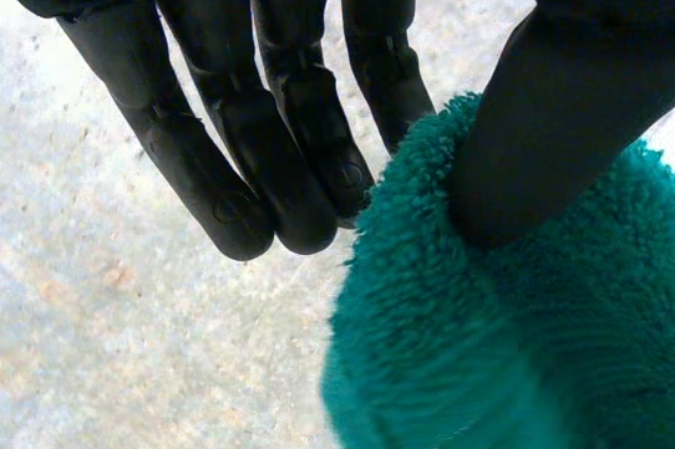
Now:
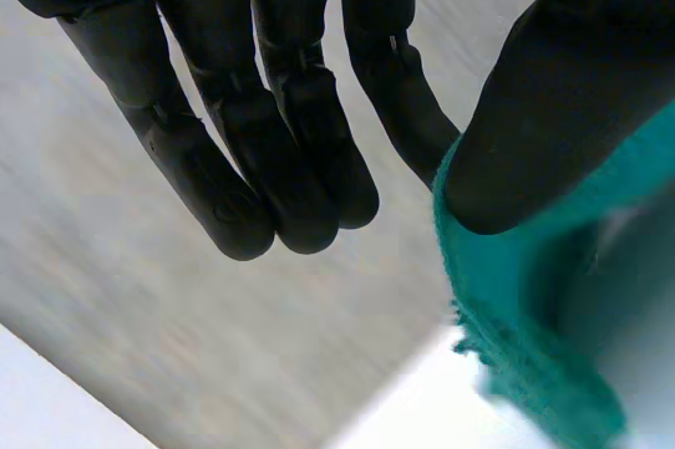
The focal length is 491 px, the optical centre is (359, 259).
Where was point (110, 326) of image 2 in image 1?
out of view
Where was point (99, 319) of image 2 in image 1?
out of view
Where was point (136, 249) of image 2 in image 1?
[52, 445]
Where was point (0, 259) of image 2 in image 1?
out of view
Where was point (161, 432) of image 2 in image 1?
out of view
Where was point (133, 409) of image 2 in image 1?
out of view
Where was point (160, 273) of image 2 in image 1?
out of view
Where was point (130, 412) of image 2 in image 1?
out of view
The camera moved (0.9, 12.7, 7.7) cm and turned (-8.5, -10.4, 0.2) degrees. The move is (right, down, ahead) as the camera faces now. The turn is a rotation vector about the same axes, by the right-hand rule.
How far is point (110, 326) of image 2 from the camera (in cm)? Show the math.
Match in image 1: out of view, so can't triangulate
Estimated depth ≈ 52.1 cm
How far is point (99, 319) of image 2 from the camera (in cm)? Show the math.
Match in image 1: out of view, so can't triangulate
Estimated depth ≈ 51.7 cm
